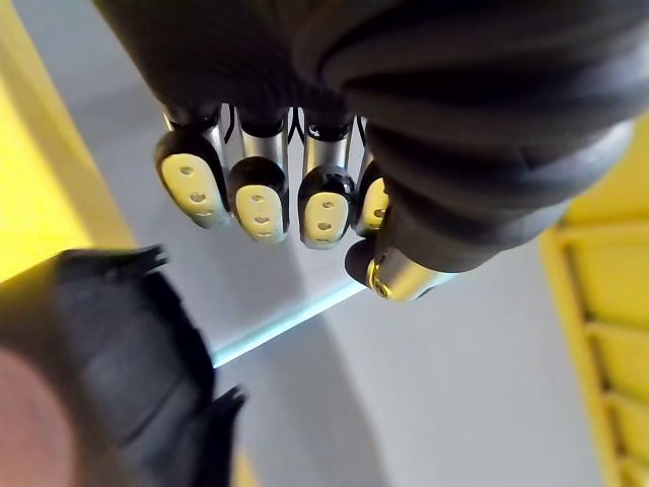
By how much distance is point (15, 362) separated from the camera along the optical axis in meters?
0.082

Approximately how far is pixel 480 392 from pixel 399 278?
1.051m

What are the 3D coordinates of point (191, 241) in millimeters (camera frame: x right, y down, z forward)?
(-324, -26, 707)

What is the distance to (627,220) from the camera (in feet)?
2.811

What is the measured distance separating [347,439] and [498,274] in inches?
26.55

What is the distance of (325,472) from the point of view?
79.6 cm

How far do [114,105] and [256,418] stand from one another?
0.776 m

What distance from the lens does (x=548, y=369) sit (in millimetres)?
1049

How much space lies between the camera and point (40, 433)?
0.078 metres

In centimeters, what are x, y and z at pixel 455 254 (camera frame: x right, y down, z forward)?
(3.1, 0.0, 7.7)

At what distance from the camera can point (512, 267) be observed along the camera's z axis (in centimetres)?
100.3

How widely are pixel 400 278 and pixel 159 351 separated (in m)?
0.125

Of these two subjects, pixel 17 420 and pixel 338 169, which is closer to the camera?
pixel 17 420

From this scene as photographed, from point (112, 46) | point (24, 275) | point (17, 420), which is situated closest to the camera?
point (17, 420)

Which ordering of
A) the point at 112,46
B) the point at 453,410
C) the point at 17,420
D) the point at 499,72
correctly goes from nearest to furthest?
the point at 499,72 → the point at 17,420 → the point at 112,46 → the point at 453,410

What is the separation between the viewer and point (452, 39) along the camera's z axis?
0.144 ft

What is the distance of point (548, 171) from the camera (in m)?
0.052

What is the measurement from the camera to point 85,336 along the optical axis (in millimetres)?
103

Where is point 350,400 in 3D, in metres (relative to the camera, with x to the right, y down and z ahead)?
(0.049, 0.394, 0.822)

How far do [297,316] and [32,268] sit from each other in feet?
2.289

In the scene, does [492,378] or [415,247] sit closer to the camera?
[415,247]

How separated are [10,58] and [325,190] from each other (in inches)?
17.50

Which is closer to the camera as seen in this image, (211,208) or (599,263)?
(211,208)
